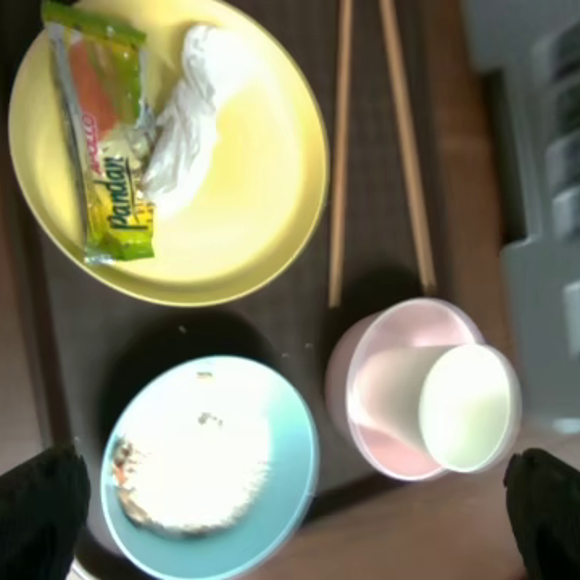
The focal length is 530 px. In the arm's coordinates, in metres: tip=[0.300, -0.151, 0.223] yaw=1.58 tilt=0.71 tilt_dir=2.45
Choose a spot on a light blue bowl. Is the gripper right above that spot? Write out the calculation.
Light blue bowl: pixel (223, 555)
Where the gripper would land: (97, 371)
Error right in the image ~ 0.068 m
Error up in the image ~ -0.105 m
Image right, in the arm's axes = (cos(yaw), sin(yaw)) = (cos(1.58), sin(1.58)) = (-0.009, 1.000)
Image up, in the arm's axes = (-sin(yaw), cos(yaw)) = (-1.000, -0.009)
Move = error right * image right + error up * image up = 0.068 * (-0.009, 1.000) + (-0.105) * (-1.000, -0.009) = (0.104, 0.069) m
Target = tip + move = (0.300, -0.151) + (0.104, 0.069) = (0.404, -0.082) m
Length of the move = sqrt(0.104**2 + 0.069**2) = 0.125 m
Lined up (within 0.02 m)? 0.125 >= 0.02, so no
